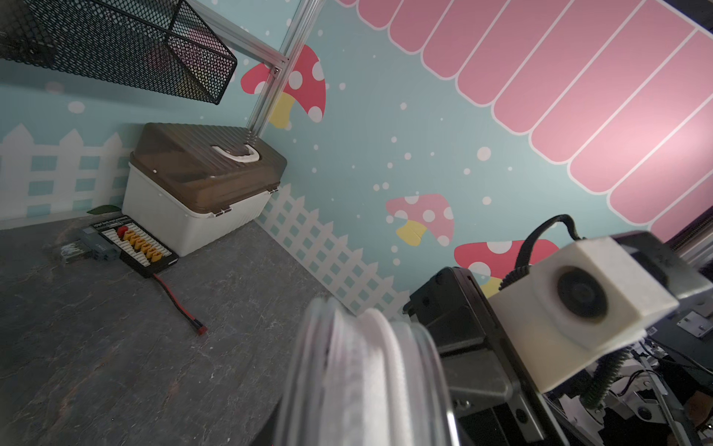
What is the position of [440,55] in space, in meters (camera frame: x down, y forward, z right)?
(-0.364, 0.601, 0.195)

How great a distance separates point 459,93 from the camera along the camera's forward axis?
60.4 centimetres

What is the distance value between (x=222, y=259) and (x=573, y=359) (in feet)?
2.20

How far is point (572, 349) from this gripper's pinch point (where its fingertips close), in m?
0.10

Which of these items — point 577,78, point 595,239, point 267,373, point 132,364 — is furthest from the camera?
point 577,78

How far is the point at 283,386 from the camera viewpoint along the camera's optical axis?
77 mm

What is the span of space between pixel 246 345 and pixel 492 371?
506mm

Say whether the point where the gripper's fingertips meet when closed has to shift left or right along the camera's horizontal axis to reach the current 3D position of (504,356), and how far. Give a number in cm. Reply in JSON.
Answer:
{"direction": "right", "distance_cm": 7.9}

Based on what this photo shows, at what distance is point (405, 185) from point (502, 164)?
0.24 meters

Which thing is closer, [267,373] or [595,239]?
[595,239]

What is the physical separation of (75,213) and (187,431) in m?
0.48

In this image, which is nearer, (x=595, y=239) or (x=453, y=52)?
(x=595, y=239)

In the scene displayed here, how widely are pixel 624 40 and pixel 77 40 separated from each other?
2.861 feet

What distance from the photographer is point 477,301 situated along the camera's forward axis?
0.15 meters

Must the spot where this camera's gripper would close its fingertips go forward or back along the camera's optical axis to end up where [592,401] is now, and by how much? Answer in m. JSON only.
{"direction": "forward", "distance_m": 0.085}

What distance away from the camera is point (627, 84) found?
50.7cm

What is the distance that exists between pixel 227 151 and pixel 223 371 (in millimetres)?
427

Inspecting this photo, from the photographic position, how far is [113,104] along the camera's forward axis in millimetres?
462

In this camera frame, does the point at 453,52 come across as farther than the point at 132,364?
Yes

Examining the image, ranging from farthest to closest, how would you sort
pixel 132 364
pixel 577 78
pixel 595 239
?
pixel 577 78 → pixel 132 364 → pixel 595 239

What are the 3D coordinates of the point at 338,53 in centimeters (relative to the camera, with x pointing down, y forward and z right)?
(-41.5, 67.7, -5.7)

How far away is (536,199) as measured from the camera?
59.3 cm

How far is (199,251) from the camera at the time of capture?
1.968ft

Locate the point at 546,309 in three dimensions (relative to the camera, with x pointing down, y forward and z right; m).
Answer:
(0.039, 0.111, 0.083)

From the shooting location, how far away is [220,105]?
65.6 cm

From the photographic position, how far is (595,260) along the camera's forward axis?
9.2cm

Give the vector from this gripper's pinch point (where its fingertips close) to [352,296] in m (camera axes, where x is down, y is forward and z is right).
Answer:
(0.190, 0.705, -0.022)
